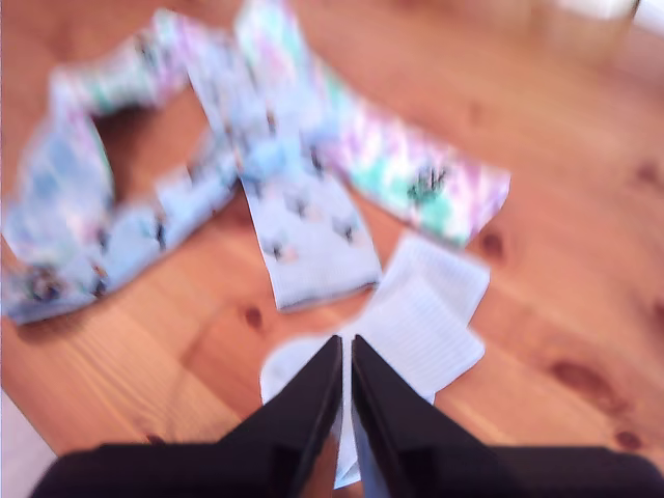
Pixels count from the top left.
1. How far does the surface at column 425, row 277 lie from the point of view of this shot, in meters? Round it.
Depth: 0.32 m.
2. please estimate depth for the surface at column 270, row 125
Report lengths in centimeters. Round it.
Maybe 39 cm.
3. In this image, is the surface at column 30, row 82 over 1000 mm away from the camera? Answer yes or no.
no
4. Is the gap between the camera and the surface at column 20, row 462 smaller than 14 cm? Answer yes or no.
no
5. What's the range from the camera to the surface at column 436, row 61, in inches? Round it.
Roughly 18 in from the viewpoint.
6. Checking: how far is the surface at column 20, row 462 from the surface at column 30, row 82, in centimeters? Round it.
Estimated: 39 cm.
